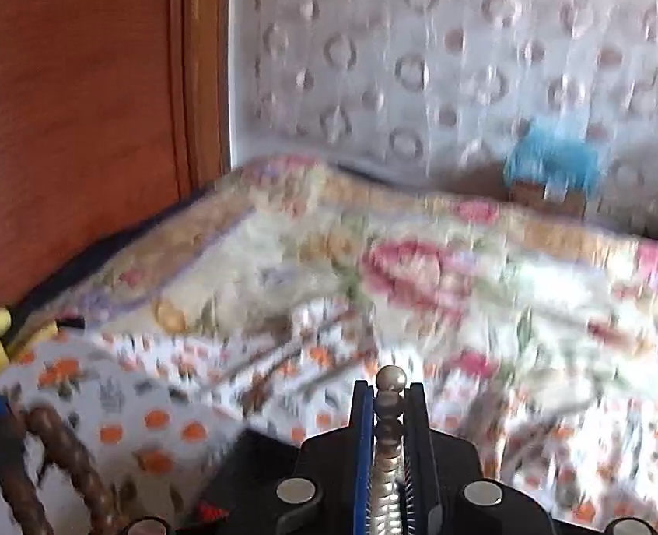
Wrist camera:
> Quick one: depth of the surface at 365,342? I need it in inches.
approximately 30.4 in
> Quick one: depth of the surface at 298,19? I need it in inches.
approximately 75.1 in
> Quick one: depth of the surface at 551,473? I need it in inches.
approximately 20.7 in
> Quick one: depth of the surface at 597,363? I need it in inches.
approximately 30.9 in
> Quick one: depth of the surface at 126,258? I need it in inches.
approximately 37.4 in
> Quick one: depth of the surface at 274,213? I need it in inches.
approximately 48.4 in
